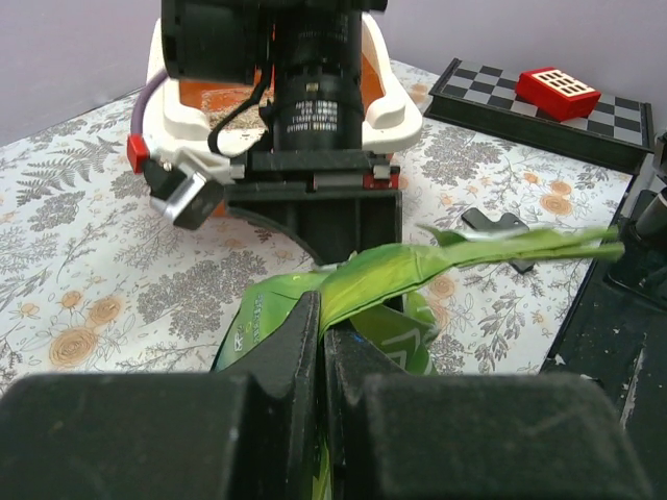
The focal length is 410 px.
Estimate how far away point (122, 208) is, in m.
0.483
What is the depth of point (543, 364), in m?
0.368
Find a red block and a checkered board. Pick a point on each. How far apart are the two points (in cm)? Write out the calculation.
Red block: pixel (561, 96), depth ≈ 57.4 cm
Checkered board: pixel (619, 119), depth ≈ 59.9 cm
Difference across the image ≈ 10.4 cm
Depth difference = 59.9 - 57.4 = 2.5 cm
Total distance = √(difference across the image² + depth difference²) = √(10.4² + 2.5²) = 10.7 cm
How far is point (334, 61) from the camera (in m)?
0.238
